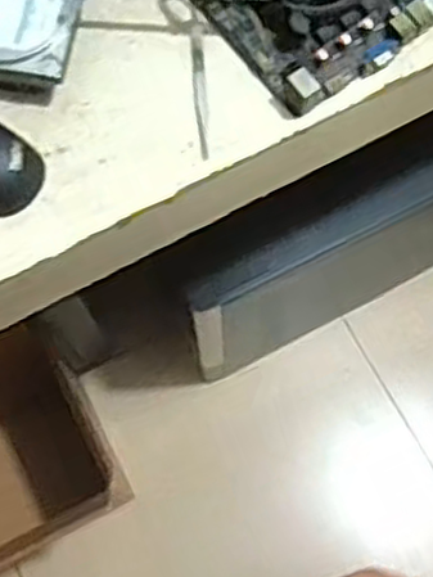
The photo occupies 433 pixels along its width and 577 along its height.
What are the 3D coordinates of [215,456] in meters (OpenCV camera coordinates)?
(-0.002, 0.255, 1.400)

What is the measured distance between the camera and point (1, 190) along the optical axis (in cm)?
61.3

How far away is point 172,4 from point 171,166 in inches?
5.01

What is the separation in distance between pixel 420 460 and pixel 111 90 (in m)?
0.918

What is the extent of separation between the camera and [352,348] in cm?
141.3

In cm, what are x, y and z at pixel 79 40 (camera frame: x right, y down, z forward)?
(-9.9, -17.8, 64.7)

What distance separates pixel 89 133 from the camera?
2.088 ft

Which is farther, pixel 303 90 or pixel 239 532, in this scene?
pixel 239 532

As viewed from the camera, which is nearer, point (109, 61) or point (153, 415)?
point (109, 61)

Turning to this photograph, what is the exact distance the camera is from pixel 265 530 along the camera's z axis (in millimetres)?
1404

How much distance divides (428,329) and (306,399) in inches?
8.53

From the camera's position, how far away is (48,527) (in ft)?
4.425

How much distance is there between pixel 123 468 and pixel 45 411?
0.146 metres

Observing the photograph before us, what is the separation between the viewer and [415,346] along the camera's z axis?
1.407m

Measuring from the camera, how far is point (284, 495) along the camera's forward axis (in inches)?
55.71

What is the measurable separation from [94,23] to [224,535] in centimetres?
93.4

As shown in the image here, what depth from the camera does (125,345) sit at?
136.7cm

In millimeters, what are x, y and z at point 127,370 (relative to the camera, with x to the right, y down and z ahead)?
(-132, 122, 1373)

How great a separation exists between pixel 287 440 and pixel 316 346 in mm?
151

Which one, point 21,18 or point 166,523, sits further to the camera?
point 166,523

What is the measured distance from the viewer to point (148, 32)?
2.141 ft
